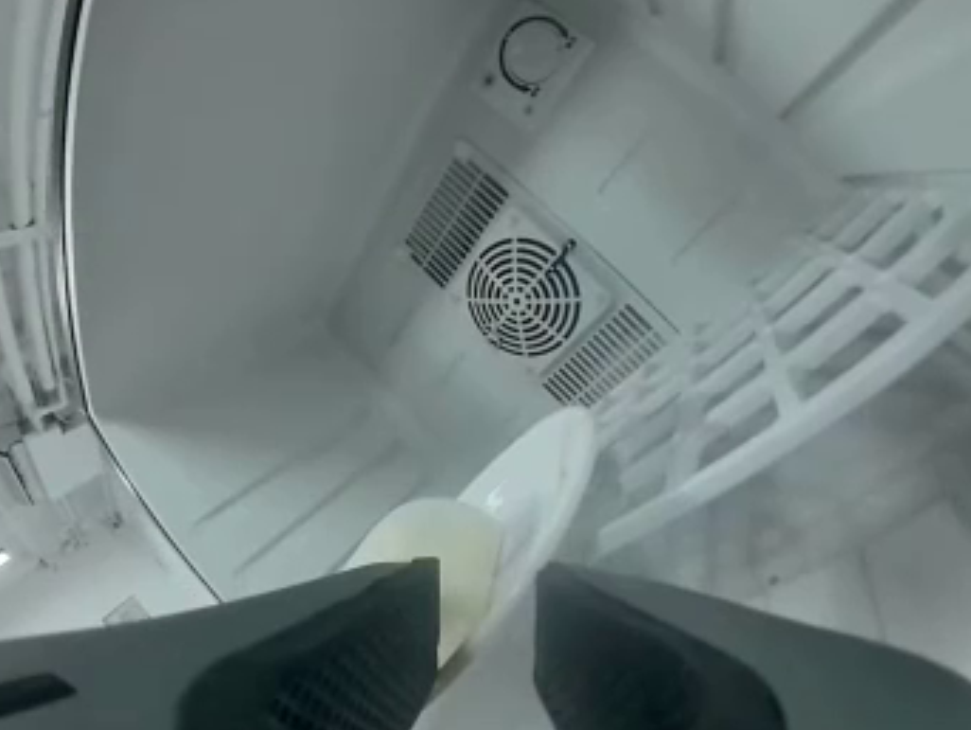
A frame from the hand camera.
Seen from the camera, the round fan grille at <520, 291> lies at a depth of 270 mm.
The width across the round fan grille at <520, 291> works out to 77 mm.
